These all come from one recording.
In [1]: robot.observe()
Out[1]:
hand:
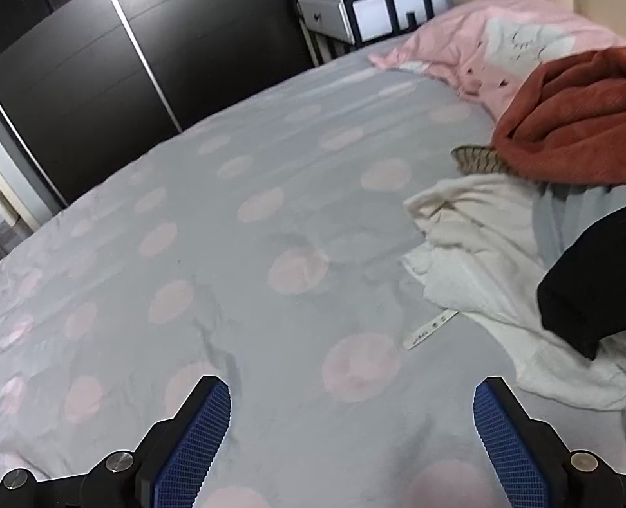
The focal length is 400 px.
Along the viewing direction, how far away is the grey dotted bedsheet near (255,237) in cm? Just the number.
52.3
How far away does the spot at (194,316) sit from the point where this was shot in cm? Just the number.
46.0
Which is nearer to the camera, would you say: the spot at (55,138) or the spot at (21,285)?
spot at (21,285)
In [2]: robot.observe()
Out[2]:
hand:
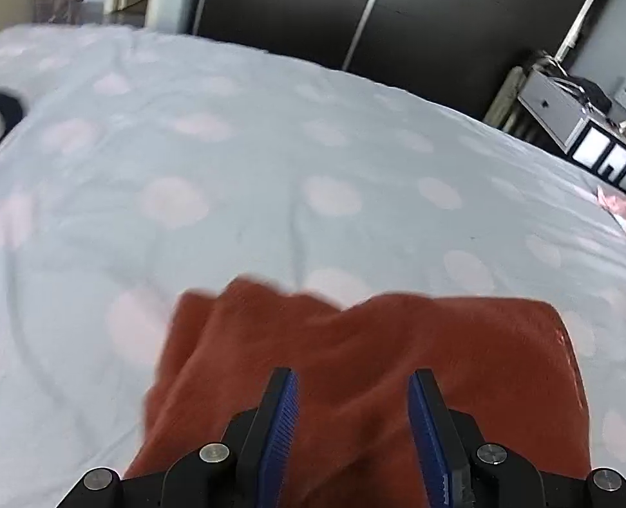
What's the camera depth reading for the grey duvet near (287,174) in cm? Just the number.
45.5
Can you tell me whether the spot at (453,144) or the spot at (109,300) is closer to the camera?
spot at (109,300)
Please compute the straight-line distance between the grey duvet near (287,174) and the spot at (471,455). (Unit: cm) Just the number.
41.2
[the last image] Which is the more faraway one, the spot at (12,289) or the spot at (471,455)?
spot at (12,289)
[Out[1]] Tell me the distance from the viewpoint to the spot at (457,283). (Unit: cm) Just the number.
34.7
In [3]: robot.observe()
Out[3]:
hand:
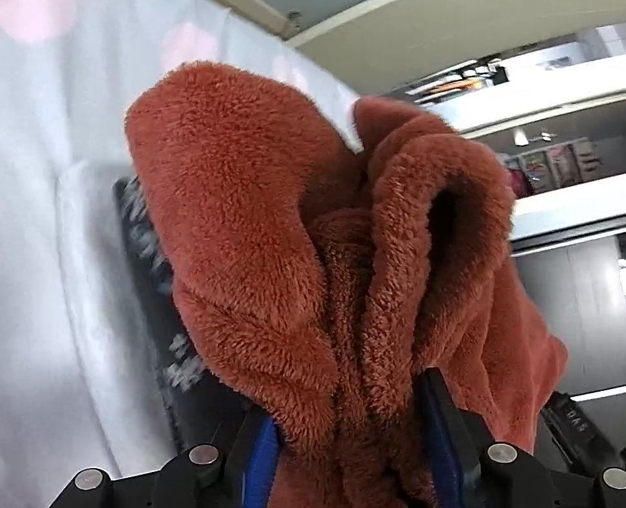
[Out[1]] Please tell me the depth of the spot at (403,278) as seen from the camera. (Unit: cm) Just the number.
39.8
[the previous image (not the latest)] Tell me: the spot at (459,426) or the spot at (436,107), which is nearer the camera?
spot at (459,426)
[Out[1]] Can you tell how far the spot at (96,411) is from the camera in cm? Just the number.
40.6
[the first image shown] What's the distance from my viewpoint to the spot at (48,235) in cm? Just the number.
82.6
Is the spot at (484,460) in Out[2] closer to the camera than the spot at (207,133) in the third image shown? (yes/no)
Yes.
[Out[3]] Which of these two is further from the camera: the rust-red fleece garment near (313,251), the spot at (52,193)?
spot at (52,193)
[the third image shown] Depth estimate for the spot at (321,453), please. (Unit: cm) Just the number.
9.4
